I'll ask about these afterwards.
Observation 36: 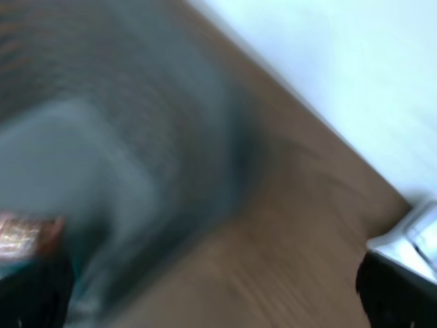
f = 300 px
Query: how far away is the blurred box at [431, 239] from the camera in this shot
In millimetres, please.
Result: About 465 millimetres.
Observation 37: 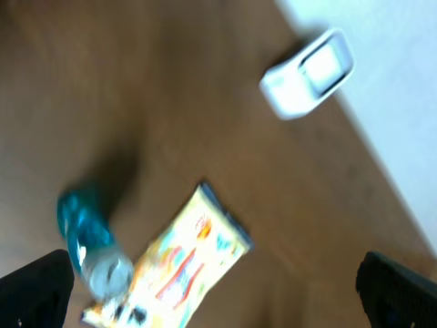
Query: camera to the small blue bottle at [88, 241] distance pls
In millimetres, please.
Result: About 243 millimetres.
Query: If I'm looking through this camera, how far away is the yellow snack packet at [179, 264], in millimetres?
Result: About 394 millimetres.
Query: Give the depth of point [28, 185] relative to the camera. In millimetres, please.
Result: About 326 millimetres.
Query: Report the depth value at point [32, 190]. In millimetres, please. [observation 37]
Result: About 328 millimetres.
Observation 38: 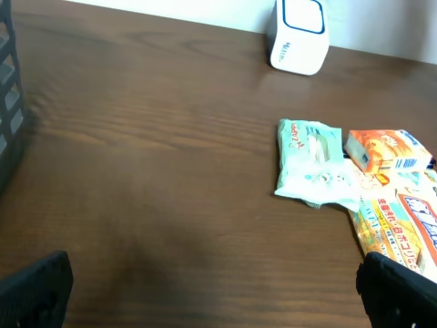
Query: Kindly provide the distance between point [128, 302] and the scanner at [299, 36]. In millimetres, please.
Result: About 427 millimetres.
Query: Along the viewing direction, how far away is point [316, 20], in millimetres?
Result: About 477 millimetres.
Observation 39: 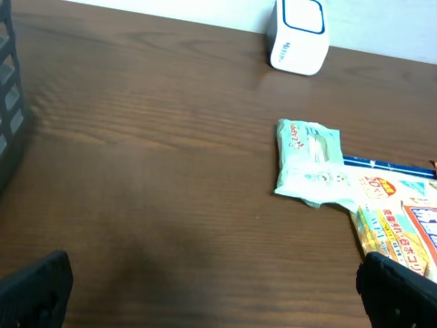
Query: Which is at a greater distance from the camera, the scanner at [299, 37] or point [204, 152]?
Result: The scanner at [299, 37].
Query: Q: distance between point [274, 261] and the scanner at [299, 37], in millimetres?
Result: About 349 millimetres.
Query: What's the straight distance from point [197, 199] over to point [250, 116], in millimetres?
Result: About 160 millimetres.
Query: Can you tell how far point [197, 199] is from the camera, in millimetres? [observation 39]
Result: About 279 millimetres.
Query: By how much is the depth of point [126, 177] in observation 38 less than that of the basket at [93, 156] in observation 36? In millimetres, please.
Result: 152 millimetres.
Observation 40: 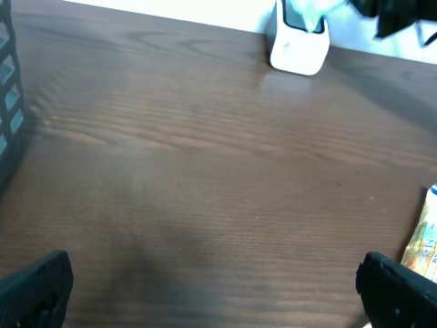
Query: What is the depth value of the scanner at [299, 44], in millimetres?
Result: About 458 millimetres.
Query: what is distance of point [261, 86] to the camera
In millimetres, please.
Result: About 447 millimetres.
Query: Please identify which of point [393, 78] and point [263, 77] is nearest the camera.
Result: Point [263, 77].
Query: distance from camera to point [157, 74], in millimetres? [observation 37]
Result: About 403 millimetres.
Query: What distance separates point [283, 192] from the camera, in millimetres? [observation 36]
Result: About 507 millimetres.
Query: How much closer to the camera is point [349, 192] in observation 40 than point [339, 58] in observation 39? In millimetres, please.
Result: 255 millimetres.
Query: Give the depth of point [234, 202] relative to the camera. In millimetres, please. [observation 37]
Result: About 485 millimetres.
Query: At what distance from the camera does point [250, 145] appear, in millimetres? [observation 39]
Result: About 350 millimetres.
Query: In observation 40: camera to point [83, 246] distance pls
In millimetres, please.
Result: About 224 millimetres.
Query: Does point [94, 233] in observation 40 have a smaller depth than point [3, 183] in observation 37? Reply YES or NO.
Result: YES.
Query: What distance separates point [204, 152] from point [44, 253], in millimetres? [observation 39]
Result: About 176 millimetres.
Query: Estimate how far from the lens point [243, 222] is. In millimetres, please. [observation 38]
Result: About 274 millimetres.
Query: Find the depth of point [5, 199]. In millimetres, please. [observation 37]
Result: About 314 millimetres.
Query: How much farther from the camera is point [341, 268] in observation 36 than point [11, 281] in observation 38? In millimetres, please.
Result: 422 millimetres.
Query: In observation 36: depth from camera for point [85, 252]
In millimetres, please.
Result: About 392 millimetres.
